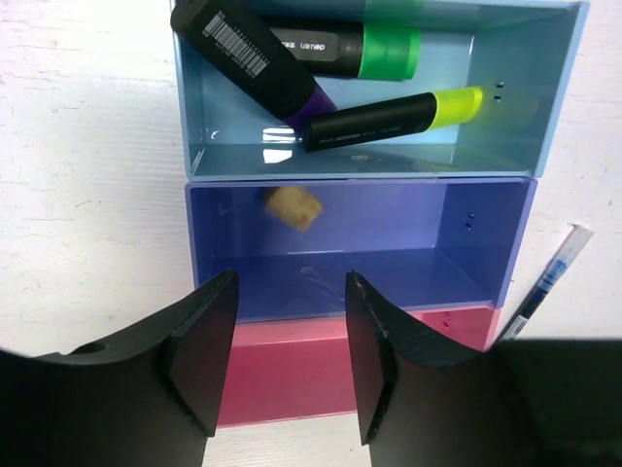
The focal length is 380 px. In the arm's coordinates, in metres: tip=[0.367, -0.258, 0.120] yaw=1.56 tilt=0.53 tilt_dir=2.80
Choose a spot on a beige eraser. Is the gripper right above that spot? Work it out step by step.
Beige eraser: at (294, 204)
Spot straight below the gripper: (267, 207)
Offset right in the picture ≈ 0.017 m
Offset up in the picture ≈ 0.001 m
Picture right, in the arm's axes = (cos(yaw), sin(yaw)) = (cos(1.56), sin(1.56)) = (0.011, 1.000)
Picture up, in the arm's axes = (-sin(yaw), cos(yaw)) = (-1.000, 0.011)
Move = offset right × picture right + offset up × picture up = 0.017 × (0.011, 1.000) + 0.001 × (-1.000, 0.011) = (-0.001, 0.017) m
Target = tip + move = (0.367, -0.258) + (-0.001, 0.017) = (0.366, -0.241) m
Length of the move = √((-0.001)² + 0.017²) = 0.017 m
Lined up (within 0.02 m)? 0.017 < 0.02, so yes
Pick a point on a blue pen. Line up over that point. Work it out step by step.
Blue pen: at (577, 238)
Spot straight below the gripper: (267, 207)
Offset right in the picture ≈ 0.240 m
Offset up in the picture ≈ -0.040 m
Picture right, in the arm's axes = (cos(yaw), sin(yaw)) = (cos(1.56), sin(1.56)) = (0.011, 1.000)
Picture up, in the arm's axes = (-sin(yaw), cos(yaw)) = (-1.000, 0.011)
Move = offset right × picture right + offset up × picture up = 0.240 × (0.011, 1.000) + (-0.040) × (-1.000, 0.011) = (0.043, 0.240) m
Target = tip + move = (0.367, -0.258) + (0.043, 0.240) = (0.410, -0.018) m
Length of the move = √(0.043² + 0.240²) = 0.244 m
Lined up to begin with (within 0.02 m)? 0.244 ≥ 0.02, so no
